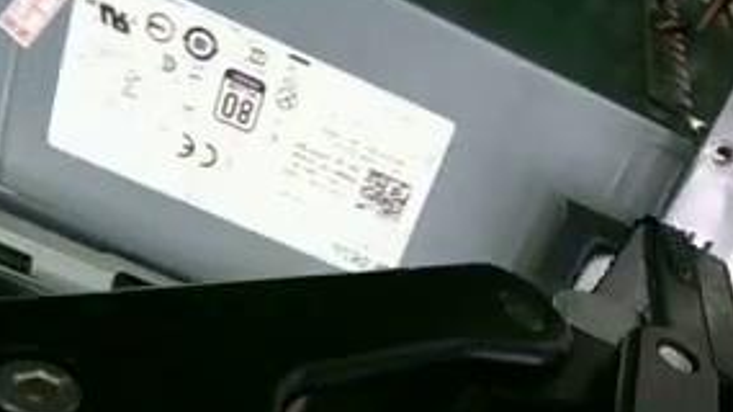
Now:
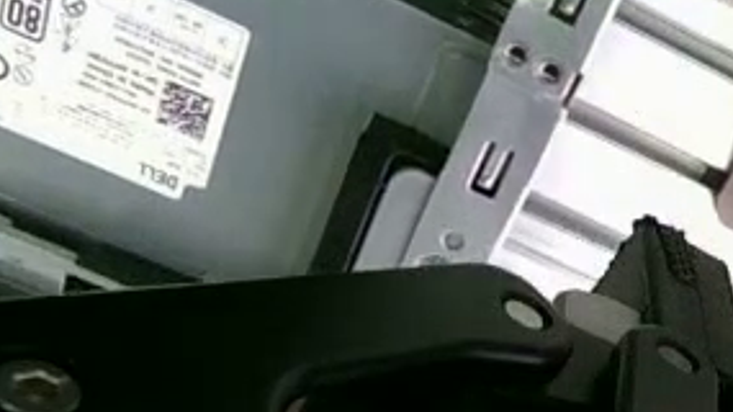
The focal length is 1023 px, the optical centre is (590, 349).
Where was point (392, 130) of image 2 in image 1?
[591, 218]
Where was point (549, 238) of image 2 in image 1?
hidden
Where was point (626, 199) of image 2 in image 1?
hidden
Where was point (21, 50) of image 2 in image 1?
[231, 140]
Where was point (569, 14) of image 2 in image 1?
out of view
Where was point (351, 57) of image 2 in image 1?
[550, 149]
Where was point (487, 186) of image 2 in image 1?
hidden
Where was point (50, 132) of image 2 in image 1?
[250, 215]
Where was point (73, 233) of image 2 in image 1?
hidden
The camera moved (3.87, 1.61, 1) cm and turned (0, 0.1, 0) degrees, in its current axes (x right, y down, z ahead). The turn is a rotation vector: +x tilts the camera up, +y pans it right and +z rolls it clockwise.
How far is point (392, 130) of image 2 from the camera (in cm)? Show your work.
Match in image 1: (591, 218)
Lens distortion: small
With the camera's turn undone = (591, 218) rotated by (0, -0.1, 0) degrees = (589, 218)
Parallax in x = 589 - 392 = 197 px
Pixels from centre = 589 - 590 = -1 px
Depth = (focal length · move right - pixels from centre · move ahead) / parallax = (1023 · 3.87 - (-1) · 1) / 197 = (3959.01 - (-1)) / 197 = 3960.01 / 197 = 20.1 cm
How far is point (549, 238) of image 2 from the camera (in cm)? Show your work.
Match in image 1: hidden, so can't triangulate
Depth by eye ≈ 39.2 cm
